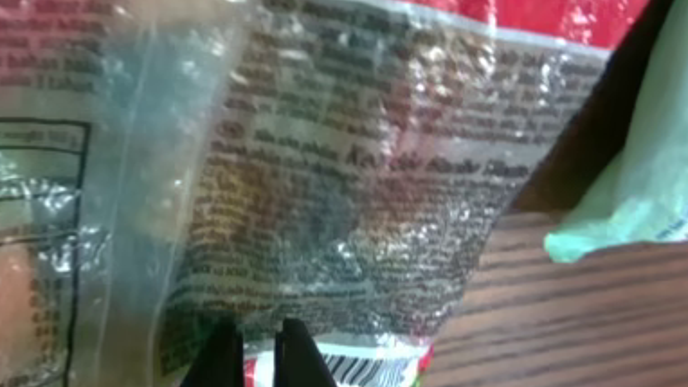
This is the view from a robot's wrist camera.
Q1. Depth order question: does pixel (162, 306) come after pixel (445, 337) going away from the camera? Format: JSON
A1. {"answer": false}

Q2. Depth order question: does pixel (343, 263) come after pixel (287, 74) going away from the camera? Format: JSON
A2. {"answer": true}

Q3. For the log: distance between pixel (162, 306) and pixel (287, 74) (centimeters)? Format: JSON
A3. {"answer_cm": 4.1}

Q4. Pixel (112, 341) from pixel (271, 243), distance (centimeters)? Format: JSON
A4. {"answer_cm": 2.8}

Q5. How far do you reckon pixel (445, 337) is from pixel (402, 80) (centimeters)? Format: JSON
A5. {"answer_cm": 8.2}

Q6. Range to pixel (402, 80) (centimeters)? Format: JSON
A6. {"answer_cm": 8.1}

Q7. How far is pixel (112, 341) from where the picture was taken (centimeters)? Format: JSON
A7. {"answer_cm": 8.7}

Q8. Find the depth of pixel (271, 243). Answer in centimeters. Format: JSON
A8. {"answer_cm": 9.0}

